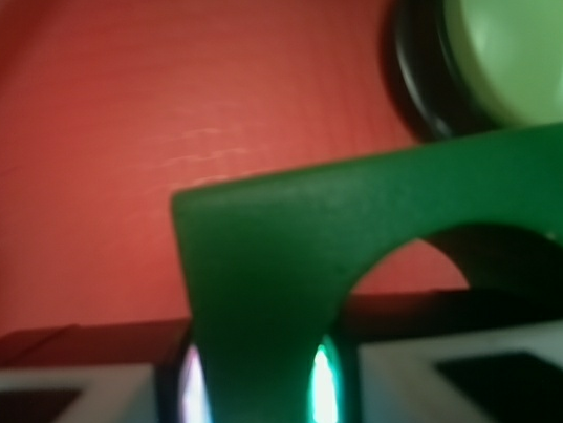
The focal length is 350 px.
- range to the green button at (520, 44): 0.106 meters
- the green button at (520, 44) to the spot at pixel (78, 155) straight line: 0.148 meters
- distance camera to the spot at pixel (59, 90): 0.110 meters
